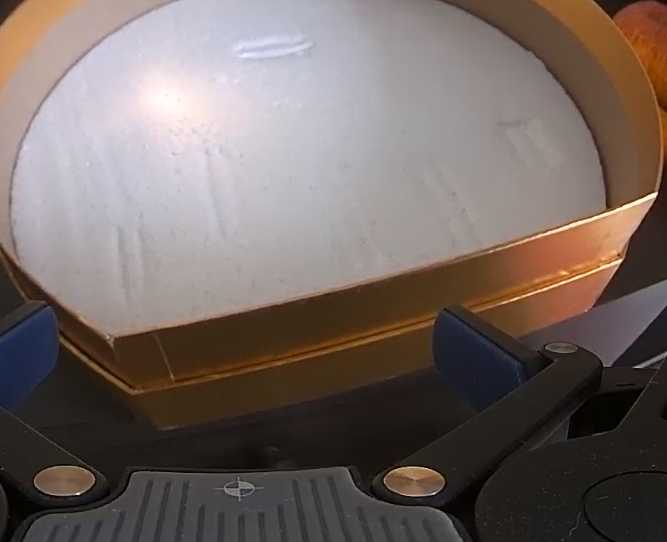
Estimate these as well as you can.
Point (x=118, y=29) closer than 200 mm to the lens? No.
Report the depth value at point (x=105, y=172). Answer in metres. Approx. 0.314 m.
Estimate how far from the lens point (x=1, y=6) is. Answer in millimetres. Approx. 439 mm.
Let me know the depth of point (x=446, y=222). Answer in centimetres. Approx. 30.8 cm.
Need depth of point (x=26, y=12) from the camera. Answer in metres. Approx. 0.301 m.
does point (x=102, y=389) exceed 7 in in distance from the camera Yes.
